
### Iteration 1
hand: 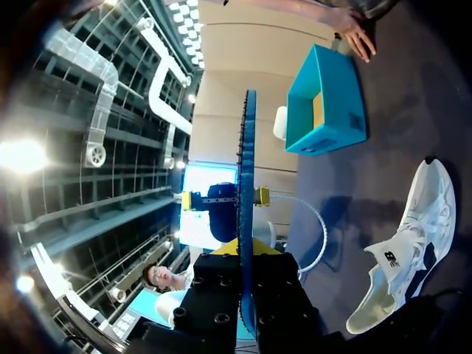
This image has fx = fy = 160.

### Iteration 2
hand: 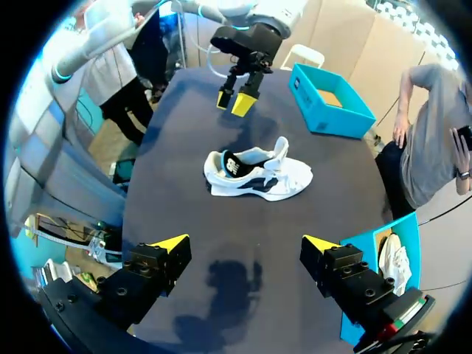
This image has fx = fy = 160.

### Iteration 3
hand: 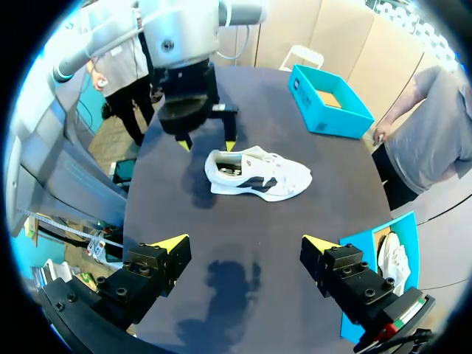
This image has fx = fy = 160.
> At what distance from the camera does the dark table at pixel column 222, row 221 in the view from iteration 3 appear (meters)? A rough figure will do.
0.4 m
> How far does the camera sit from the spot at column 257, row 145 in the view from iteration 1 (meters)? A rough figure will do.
2.0 m
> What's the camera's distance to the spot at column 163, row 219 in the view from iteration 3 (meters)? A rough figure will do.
0.4 m
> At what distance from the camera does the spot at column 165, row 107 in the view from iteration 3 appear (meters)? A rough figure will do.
0.2 m
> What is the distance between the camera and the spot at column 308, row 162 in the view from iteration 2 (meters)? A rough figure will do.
0.5 m
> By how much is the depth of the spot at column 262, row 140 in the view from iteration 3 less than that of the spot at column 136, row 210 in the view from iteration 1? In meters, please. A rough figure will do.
3.8 m
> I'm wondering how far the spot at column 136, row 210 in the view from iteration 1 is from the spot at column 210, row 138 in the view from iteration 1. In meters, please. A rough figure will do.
4.4 m
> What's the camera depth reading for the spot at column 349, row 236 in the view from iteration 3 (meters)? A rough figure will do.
0.4 m
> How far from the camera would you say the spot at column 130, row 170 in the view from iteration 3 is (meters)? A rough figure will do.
0.9 m
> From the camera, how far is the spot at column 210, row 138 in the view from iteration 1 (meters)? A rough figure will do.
2.0 m
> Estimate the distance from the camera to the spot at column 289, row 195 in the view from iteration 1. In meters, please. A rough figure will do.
2.0 m
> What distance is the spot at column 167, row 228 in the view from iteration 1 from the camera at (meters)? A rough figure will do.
6.3 m
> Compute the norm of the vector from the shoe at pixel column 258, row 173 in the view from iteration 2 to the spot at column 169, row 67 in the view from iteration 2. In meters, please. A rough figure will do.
2.4 m
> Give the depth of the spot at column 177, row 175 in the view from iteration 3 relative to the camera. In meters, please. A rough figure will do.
0.4 m
